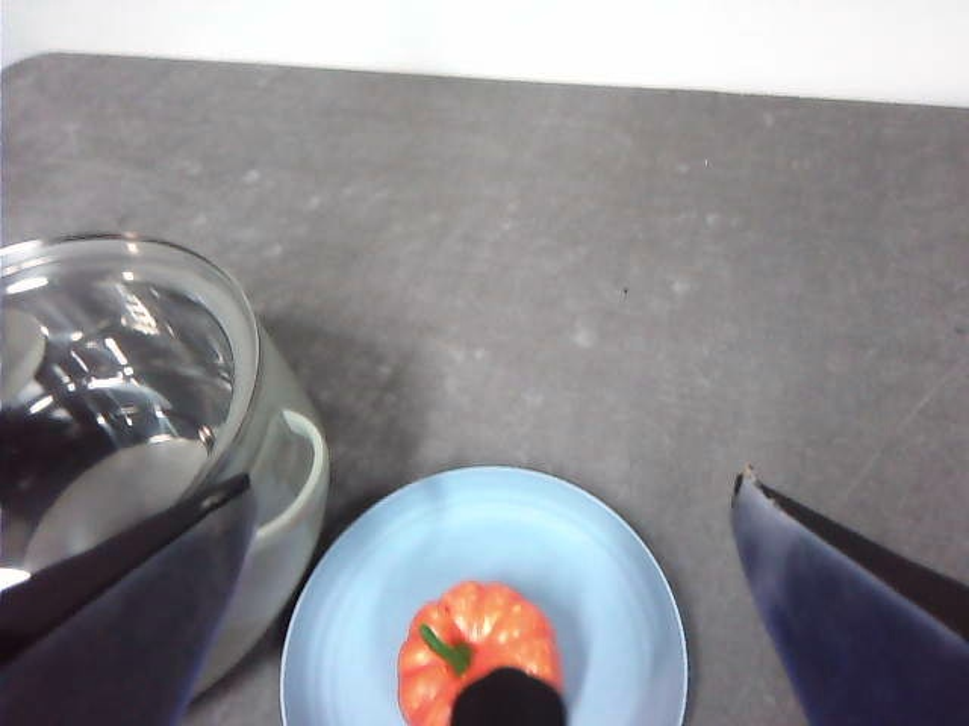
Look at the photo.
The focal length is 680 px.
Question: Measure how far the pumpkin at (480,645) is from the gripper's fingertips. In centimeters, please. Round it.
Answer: Approximately 20 cm

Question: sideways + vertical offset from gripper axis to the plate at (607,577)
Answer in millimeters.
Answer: Right 62 mm; down 174 mm

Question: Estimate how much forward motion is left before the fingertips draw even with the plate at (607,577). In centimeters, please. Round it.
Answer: Approximately 19 cm

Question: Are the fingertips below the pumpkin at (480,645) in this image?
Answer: No

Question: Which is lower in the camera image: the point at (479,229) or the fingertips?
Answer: The fingertips

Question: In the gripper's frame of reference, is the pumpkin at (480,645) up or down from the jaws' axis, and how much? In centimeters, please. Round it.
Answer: Down 16 cm

